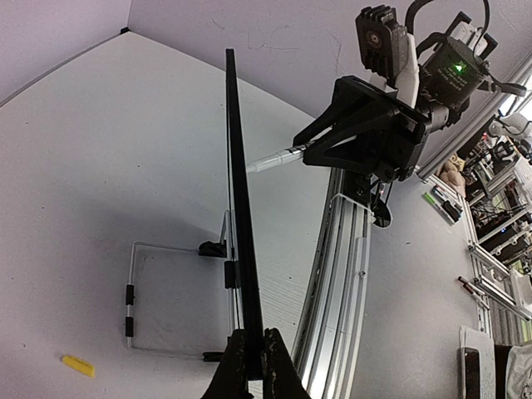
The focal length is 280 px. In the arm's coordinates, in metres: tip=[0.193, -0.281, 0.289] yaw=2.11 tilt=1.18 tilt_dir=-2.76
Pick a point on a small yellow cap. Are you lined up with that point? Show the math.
Small yellow cap: at (77, 365)
Where the gripper would land if lowered straight down: (178, 373)
Offset right in the picture ≈ -0.127 m
Offset up in the picture ≈ -0.016 m, after correcting for the viewing angle (in raw pixels, the point is above the landing spot)
Picture right, in the arm's axes = (cos(yaw), sin(yaw)) = (cos(2.11), sin(2.11)) = (-0.513, 0.858)
Picture up, in the arm's axes = (-sin(yaw), cos(yaw)) = (-0.858, -0.513)
Move = offset right · picture right + offset up · picture up = -0.127 · (-0.513, 0.858) + (-0.016) · (-0.858, -0.513) = (0.079, -0.101) m
New position = tip + move = (0.193, -0.281) + (0.079, -0.101) = (0.272, -0.382) m
Length of the move = √(0.079² + (-0.101)²) = 0.128 m
Lined up (within 0.02 m)? 0.128 ≥ 0.02, so no
